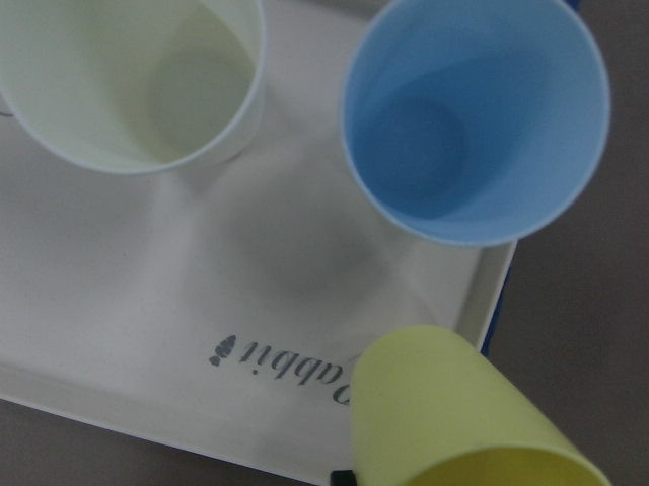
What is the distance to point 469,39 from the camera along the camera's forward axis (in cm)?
17.0

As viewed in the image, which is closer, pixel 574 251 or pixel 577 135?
pixel 577 135

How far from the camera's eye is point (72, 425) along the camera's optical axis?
0.24m

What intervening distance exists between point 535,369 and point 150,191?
0.22m

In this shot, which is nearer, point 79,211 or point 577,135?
point 577,135

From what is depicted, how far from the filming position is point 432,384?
14.7cm

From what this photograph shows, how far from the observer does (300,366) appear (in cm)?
24.0

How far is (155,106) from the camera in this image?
0.736 ft

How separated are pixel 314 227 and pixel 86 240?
0.11m

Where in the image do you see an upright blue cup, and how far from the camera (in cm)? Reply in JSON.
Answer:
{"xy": [477, 122], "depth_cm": 20.5}

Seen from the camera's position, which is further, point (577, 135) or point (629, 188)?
point (629, 188)

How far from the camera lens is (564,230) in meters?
0.24

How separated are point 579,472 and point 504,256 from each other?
123mm

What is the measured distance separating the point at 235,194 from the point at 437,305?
115mm

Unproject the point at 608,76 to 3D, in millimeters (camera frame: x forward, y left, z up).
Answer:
(238, -144, 86)

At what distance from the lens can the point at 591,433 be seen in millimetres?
255

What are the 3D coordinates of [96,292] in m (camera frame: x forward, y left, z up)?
(0.234, 0.113, -0.023)

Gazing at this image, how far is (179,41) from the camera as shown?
0.724ft
